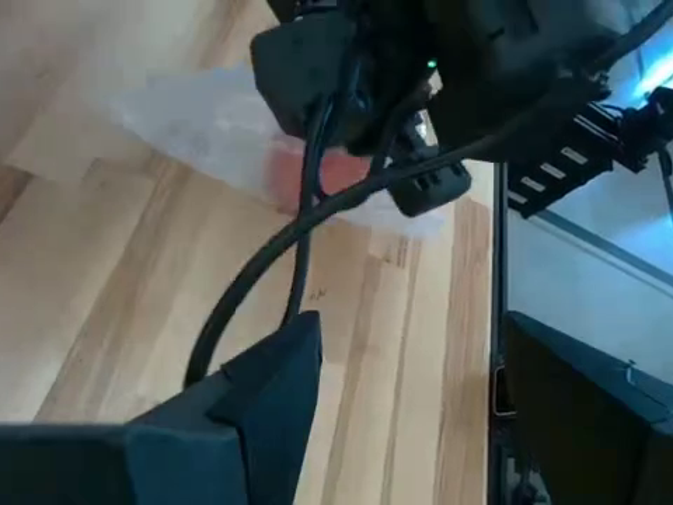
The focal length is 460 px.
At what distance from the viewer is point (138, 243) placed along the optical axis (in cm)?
32.7

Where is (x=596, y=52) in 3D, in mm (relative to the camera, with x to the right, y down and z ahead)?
(99, -76, 165)

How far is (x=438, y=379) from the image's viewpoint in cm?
37.6

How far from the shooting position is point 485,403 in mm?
386

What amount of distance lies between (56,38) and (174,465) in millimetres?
426

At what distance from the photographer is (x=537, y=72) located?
0.17 m

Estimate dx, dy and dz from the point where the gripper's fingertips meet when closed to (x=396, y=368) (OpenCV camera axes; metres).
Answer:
(0.030, 0.074, 0.257)

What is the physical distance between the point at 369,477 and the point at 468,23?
29.2cm

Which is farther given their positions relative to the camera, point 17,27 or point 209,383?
point 17,27

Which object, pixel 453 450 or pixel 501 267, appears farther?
pixel 501 267

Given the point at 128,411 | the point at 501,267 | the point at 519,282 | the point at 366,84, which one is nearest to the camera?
the point at 366,84

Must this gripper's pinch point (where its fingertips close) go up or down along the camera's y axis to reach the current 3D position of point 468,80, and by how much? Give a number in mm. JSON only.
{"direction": "up", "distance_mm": 91}

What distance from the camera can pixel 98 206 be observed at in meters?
0.33

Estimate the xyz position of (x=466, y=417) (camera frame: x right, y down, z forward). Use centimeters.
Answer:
(10.9, 13.9, 37.2)

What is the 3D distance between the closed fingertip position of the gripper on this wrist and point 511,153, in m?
0.13

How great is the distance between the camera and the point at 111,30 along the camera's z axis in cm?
39.3

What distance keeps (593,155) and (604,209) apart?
1.66 m

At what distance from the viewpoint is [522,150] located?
0.668ft

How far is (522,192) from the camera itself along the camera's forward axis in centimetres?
73.9

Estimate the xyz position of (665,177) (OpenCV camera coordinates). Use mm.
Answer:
(1884, -431, 2439)

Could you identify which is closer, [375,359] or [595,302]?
[375,359]

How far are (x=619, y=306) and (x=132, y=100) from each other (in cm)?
197.6

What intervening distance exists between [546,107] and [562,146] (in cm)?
54.1

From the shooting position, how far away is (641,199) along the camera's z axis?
222.7cm

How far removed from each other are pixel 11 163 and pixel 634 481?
0.38 m

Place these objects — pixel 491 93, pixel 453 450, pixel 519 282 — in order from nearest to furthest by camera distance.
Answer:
pixel 491 93
pixel 453 450
pixel 519 282

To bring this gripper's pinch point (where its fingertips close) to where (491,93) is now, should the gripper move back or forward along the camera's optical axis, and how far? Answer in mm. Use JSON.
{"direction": "forward", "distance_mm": 69}
